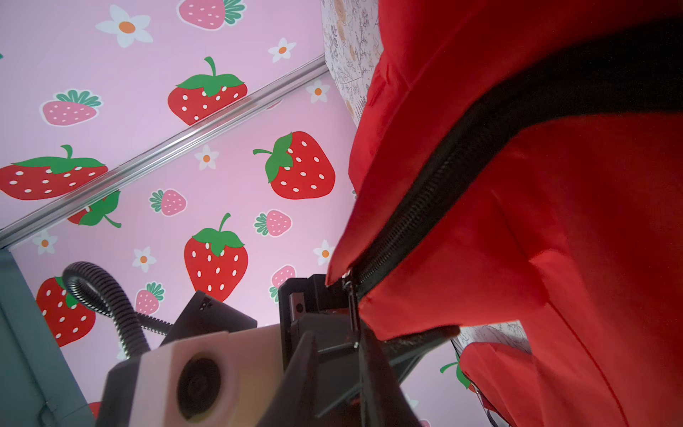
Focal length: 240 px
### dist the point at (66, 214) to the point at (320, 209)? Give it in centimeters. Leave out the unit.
65.5

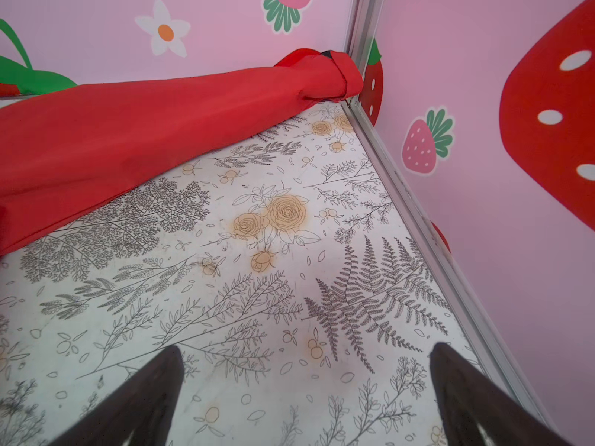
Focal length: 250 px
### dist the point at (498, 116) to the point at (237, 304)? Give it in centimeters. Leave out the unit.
26.8

